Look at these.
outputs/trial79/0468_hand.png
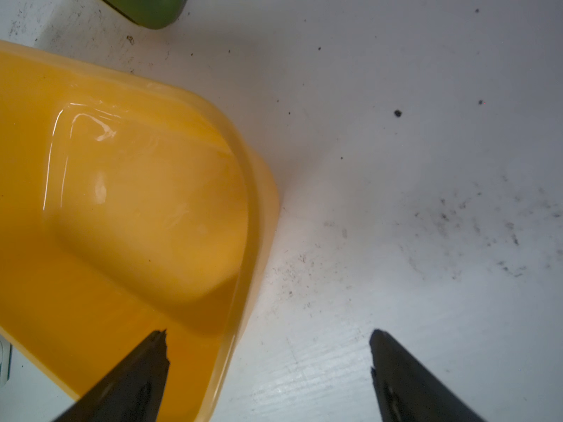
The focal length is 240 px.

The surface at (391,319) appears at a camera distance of 0.14 meters.
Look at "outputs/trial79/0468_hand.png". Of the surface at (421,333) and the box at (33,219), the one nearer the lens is the surface at (421,333).
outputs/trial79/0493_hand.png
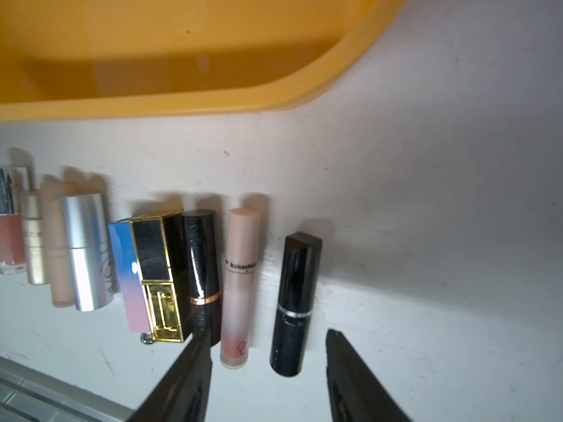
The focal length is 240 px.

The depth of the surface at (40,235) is 0.15 meters.
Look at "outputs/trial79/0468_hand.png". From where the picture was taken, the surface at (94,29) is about 0.18 meters away.
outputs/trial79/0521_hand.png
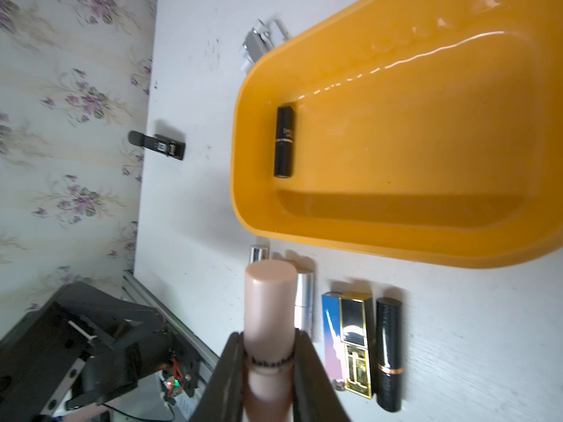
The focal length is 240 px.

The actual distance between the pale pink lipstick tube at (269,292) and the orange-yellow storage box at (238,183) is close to 0.19 meters.
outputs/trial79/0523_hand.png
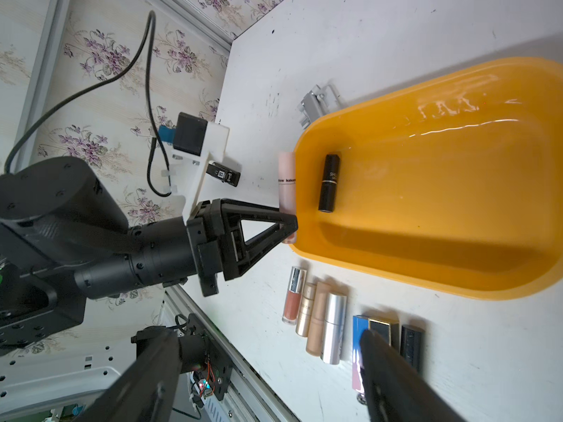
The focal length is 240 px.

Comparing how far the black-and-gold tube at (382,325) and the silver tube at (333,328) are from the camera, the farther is the silver tube.
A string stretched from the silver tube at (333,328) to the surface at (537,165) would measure 0.23 meters.
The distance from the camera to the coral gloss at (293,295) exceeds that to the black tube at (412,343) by 0.11 meters.
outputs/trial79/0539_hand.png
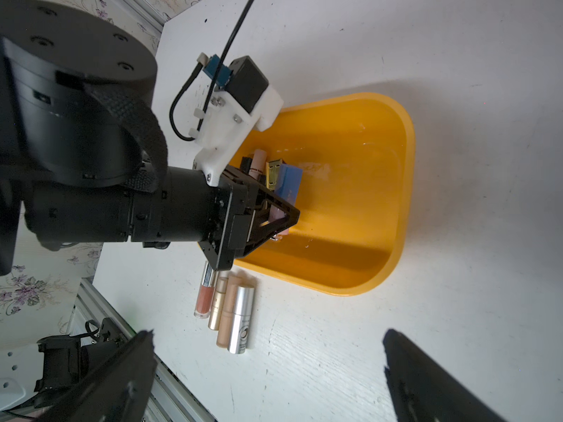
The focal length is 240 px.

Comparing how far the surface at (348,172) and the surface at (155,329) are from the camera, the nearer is the surface at (348,172).
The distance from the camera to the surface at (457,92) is 0.23 meters.
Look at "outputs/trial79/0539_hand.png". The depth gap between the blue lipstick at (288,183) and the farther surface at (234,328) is 0.04 meters.
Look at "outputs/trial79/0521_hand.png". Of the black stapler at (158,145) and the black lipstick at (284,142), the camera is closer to the black lipstick.
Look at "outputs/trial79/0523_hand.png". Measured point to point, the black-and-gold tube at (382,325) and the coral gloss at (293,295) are 0.13 meters apart.
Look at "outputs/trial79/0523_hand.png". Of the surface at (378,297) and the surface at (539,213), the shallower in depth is the surface at (539,213).
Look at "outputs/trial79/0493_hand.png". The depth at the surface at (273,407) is 0.17 meters.
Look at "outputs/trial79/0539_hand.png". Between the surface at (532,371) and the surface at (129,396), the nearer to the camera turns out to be the surface at (129,396).
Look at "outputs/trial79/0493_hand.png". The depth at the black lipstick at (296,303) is 0.13 meters.
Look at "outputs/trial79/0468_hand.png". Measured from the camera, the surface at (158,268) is 0.18 meters away.
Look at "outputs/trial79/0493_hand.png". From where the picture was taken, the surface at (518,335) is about 0.13 meters away.
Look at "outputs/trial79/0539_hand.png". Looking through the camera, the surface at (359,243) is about 0.25 meters away.
